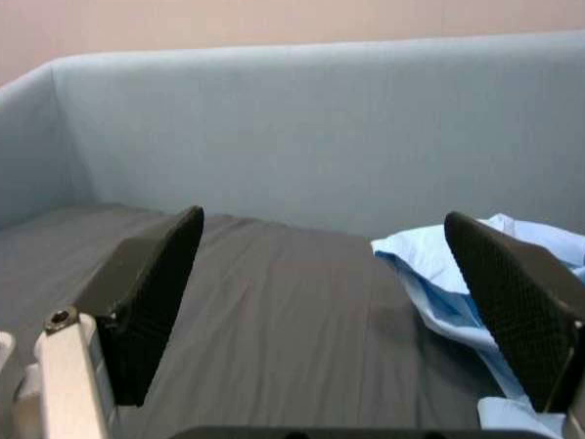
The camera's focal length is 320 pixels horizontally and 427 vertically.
Query: Find the depth of point (226, 191).
(A) 73 inches
(B) 37 inches
(C) 143 inches
(D) 282 inches
Result: B
Query: At what distance from the camera does point (268, 382) appear?
(A) 17 inches
(B) 28 inches
(C) 10 inches
(D) 48 inches
Result: A
Query: depth check: point (287, 91) vs point (62, 190), which is farther
(A) point (62, 190)
(B) point (287, 91)
Result: A
Query: How far does point (313, 400) lie from the point of view of this shot?
(A) 10 inches
(B) 16 inches
Result: B
Query: Let me know whether point (194, 314) is farther from the camera than 9 inches.
(A) Yes
(B) No
Result: A
Query: depth from camera for point (153, 26)
(A) 41 inches
(B) 29 inches
Result: A
